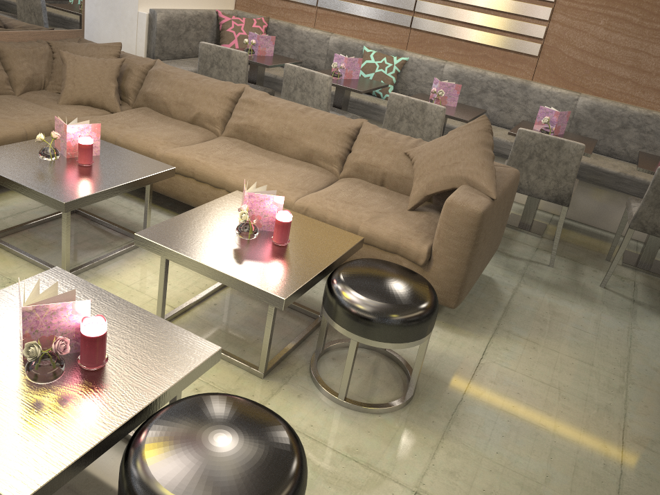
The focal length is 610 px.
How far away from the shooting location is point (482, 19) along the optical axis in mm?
4740

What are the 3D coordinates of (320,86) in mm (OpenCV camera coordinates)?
(-64, -1051, 3948)

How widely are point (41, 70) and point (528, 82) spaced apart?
3422mm

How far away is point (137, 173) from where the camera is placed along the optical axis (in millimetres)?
2785

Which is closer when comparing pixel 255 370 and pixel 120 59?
pixel 255 370

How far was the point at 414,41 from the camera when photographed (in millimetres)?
5055

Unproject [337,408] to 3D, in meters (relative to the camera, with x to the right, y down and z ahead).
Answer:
(0.03, 0.58, 2.24)

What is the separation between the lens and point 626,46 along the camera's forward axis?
4.38 m

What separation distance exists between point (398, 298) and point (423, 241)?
0.67m

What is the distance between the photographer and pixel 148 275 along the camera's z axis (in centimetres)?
281

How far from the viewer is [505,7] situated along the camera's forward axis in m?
4.63

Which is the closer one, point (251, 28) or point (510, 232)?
point (510, 232)

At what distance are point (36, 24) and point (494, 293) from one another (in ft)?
11.0

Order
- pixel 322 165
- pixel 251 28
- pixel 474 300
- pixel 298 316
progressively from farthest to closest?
pixel 251 28 > pixel 322 165 > pixel 474 300 > pixel 298 316

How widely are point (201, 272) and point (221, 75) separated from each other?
250cm

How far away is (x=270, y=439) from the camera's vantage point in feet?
4.71

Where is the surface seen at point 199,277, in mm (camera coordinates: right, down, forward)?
(-607, 138, 2871)

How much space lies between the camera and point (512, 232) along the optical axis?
408 centimetres

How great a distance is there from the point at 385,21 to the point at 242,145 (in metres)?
2.33

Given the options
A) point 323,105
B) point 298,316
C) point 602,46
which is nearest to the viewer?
point 298,316

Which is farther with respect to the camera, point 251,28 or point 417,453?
point 251,28

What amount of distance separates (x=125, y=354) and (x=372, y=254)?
141cm

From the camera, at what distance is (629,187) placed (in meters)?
4.16
